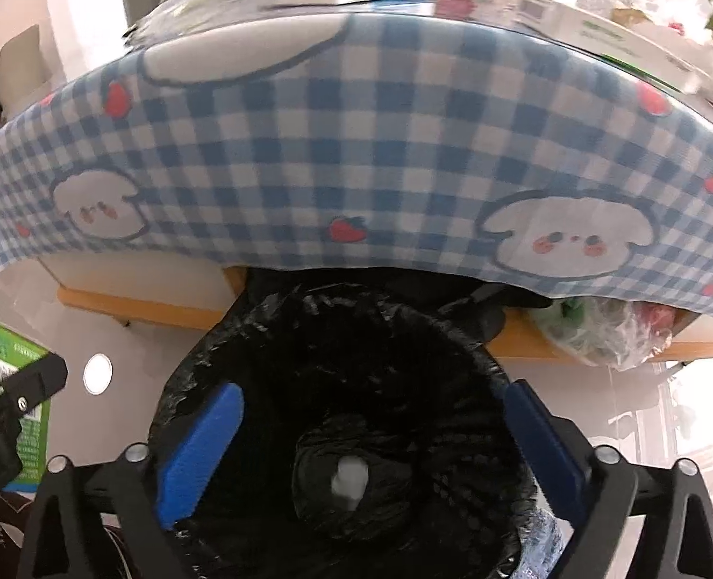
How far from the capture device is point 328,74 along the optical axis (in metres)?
0.114

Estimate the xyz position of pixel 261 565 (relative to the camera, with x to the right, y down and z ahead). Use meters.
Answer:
(-0.086, 0.232, 0.200)

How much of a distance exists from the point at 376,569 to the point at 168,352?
48.1 centimetres

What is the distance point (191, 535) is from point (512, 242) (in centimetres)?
29.8

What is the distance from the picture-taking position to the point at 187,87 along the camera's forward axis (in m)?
0.118

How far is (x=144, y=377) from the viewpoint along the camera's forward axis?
19.41 inches

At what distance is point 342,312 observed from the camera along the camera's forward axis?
261 mm

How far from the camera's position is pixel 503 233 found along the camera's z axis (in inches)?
6.86

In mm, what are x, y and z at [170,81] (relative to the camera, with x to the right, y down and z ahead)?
(-89, -97, 115)

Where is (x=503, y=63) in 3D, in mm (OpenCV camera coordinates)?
(56, -89, 98)

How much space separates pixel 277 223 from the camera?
0.189 metres

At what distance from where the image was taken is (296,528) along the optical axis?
1.056 ft

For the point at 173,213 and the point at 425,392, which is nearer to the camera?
the point at 173,213

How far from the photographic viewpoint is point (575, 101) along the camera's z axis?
10.1cm

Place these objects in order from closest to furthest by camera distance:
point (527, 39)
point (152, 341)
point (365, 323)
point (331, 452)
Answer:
point (527, 39) → point (365, 323) → point (331, 452) → point (152, 341)

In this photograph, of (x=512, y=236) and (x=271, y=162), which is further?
(x=512, y=236)

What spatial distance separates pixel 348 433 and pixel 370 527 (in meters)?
0.131

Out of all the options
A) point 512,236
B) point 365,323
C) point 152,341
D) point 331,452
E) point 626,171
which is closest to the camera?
point 626,171

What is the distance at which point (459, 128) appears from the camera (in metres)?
0.127

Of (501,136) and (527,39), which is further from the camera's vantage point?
(501,136)

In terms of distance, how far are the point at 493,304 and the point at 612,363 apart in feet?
0.512

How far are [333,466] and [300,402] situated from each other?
108 millimetres

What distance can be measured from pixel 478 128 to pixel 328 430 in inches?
15.32
